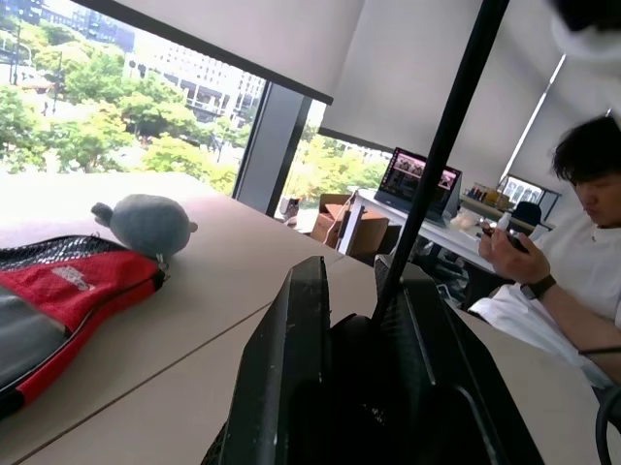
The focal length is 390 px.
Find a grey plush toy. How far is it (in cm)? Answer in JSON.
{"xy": [146, 224], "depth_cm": 38.7}
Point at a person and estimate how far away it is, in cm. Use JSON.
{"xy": [582, 232], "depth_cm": 94.8}
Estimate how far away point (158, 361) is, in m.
0.287
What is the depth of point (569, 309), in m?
0.824
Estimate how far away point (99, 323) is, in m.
0.289
